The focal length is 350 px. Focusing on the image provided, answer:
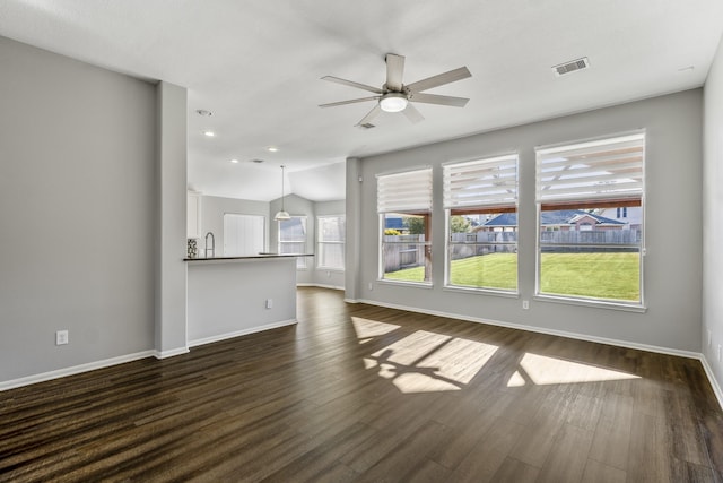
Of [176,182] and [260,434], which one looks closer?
[260,434]

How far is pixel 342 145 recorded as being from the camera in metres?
6.25

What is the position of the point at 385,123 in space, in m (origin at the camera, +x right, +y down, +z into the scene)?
(0.35, -1.71, 5.06)

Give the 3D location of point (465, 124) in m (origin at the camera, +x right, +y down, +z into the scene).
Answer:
(1.53, -1.70, 5.09)

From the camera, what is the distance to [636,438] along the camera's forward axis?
7.58 ft

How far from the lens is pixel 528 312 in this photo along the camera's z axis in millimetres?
5031

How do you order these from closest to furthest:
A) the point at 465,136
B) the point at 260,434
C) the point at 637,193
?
the point at 260,434 < the point at 637,193 < the point at 465,136

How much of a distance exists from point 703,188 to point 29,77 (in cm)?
673

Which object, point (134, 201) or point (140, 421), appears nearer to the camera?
point (140, 421)

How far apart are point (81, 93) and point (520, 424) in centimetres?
483

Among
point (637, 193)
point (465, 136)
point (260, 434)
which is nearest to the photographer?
point (260, 434)

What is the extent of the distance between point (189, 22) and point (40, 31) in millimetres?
1298

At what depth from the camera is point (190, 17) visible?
8.77ft

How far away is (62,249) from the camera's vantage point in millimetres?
3289

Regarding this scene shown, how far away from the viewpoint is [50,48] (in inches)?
123

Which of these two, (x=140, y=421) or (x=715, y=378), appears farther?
(x=715, y=378)

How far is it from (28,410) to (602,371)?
16.4 feet

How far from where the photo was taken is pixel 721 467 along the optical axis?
203 cm

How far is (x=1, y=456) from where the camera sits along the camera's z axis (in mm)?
2076

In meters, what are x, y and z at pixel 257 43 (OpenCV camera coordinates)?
(-0.91, -1.71, 3.02)

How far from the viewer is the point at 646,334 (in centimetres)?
413

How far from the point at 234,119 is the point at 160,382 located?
11.4 ft

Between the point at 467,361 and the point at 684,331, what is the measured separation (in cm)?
251
